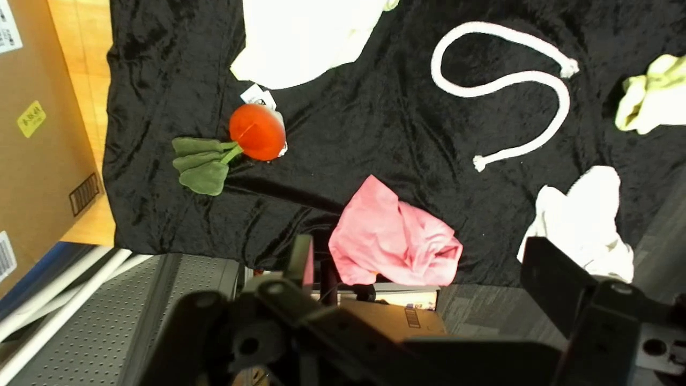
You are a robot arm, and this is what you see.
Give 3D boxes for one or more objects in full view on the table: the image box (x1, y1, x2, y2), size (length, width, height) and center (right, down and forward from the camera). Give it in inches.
- red radish plush toy: [172, 103, 287, 196], [7.2, 3.8, 2.5], [-6.6, -2.6, 23.3] in
- pink cloth: [329, 175, 463, 286], [8.8, 6.2, 2.6], [3.7, 3.7, 27.3] in

